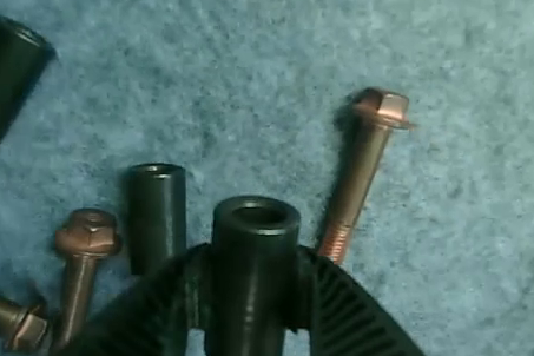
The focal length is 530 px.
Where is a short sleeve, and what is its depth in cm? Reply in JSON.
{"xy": [155, 215], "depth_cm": 16.2}
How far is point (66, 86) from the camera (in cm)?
16.5
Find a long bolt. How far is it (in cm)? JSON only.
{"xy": [358, 172], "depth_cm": 17.1}
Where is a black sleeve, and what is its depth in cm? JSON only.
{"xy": [254, 314], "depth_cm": 11.3}
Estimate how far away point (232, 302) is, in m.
0.112
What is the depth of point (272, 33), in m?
0.167
